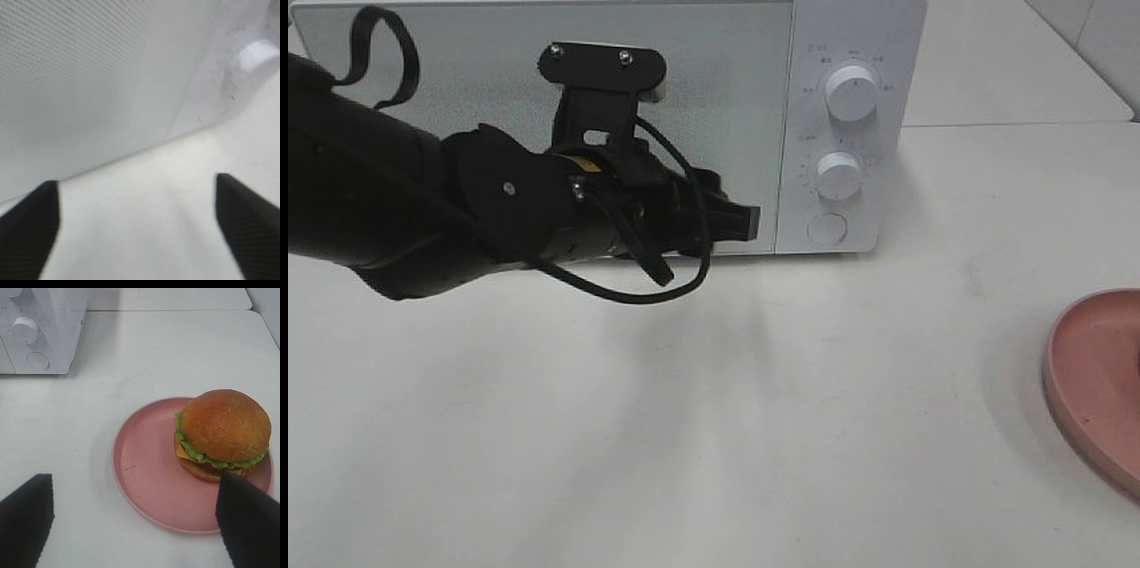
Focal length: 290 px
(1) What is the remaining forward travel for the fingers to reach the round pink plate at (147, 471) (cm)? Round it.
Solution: 25 cm
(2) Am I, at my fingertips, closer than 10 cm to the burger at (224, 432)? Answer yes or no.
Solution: No
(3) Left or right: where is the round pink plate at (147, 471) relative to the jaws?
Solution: Right
